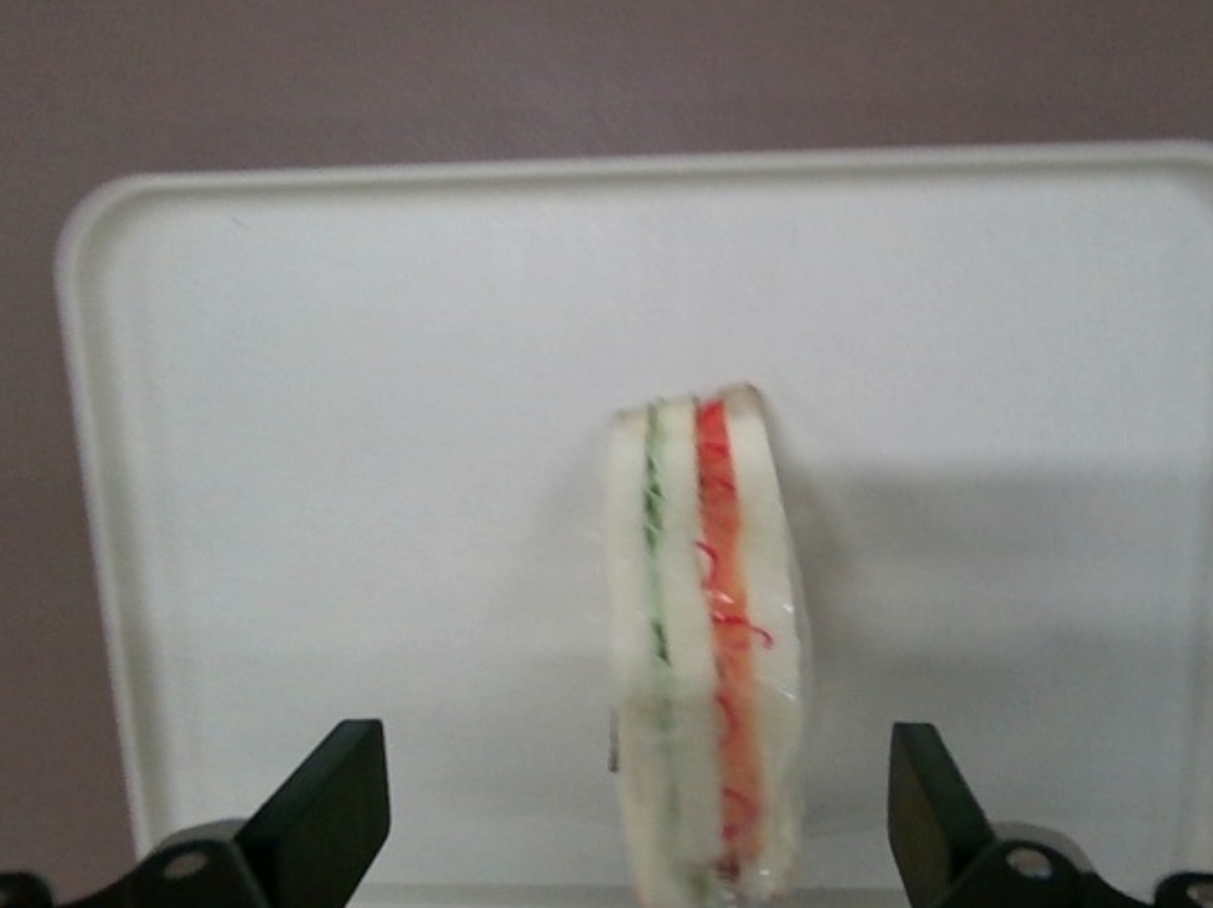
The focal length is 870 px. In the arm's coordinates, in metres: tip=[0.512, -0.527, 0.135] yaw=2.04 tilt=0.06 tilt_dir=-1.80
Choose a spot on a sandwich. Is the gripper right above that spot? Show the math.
Sandwich: at (704, 673)
Spot straight below the gripper: (674, 623)
Gap right in the image ≈ 0.008 m
Gap up in the image ≈ -0.012 m
Image right, in the arm's axes = (cos(yaw), sin(yaw)) = (cos(2.04), sin(2.04)) = (-0.452, 0.892)
Image up, in the arm's axes = (-sin(yaw), cos(yaw)) = (-0.892, -0.452)
Move = gap right × image right + gap up × image up = 0.008 × (-0.452, 0.892) + (-0.012) × (-0.892, -0.452) = (0.007, 0.013) m
Target = tip + move = (0.512, -0.527) + (0.007, 0.013) = (0.519, -0.514) m
Length of the move = √(0.007² + 0.013²) = 0.015 m
Lined up (within 0.02 m)? 0.015 < 0.02, so yes
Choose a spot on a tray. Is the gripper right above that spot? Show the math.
Tray: at (1060, 359)
Spot straight below the gripper: (674, 623)
Gap right in the image ≈ 0.119 m
Gap up in the image ≈ 0.067 m
Image right, in the arm's axes = (cos(yaw), sin(yaw)) = (cos(2.04), sin(2.04)) = (-0.452, 0.892)
Image up, in the arm's axes = (-sin(yaw), cos(yaw)) = (-0.892, -0.452)
Move = gap right × image right + gap up × image up = 0.119 × (-0.452, 0.892) + 0.067 × (-0.892, -0.452) = (-0.114, 0.076) m
Target = tip + move = (0.512, -0.527) + (-0.114, 0.076) = (0.398, -0.451) m
Length of the move = √((-0.114)² + 0.076²) = 0.137 m
Lined up (within 0.02 m)? 0.137 ≥ 0.02, so no
